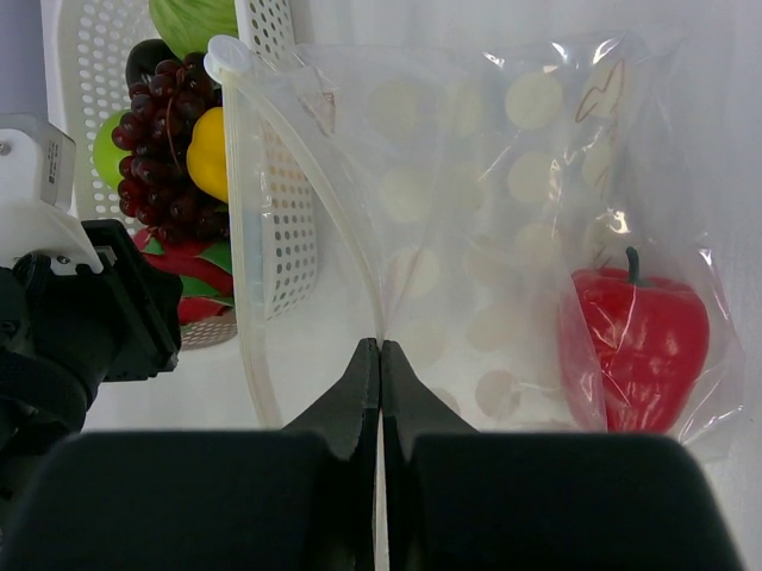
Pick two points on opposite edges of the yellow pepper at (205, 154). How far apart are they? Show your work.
Actual size ~ 5.8 cm
Edges: (203, 115), (208, 193)
Size in the image = sqrt((208 - 203)**2 + (193 - 115)**2) = 78 px
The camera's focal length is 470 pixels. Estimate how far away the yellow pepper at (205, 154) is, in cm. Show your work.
Depth = focal length * actual size / size in the image = 470 * 5.8 / 78 = 34.9 cm
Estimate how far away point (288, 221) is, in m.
0.30
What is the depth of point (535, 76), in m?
0.30
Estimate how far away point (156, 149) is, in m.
0.36
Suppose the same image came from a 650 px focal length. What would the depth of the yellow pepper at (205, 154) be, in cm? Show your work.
Depth = focal length * actual size / size in the image = 650 * 5.8 / 78 = 48.3 cm
